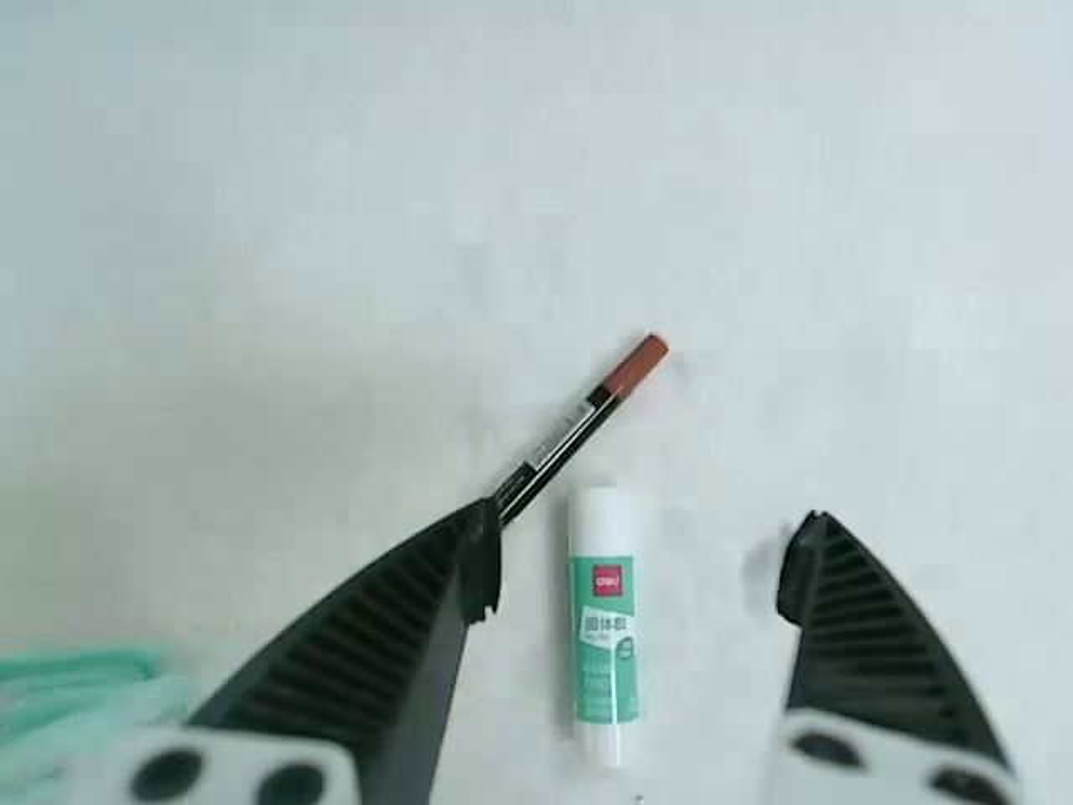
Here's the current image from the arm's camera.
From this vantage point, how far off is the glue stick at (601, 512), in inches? About 9.3 inches.
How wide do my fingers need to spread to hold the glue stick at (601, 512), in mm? That'd be about 19 millimetres.
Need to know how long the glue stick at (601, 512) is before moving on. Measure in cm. Roughly 8.3 centimetres at its longest.
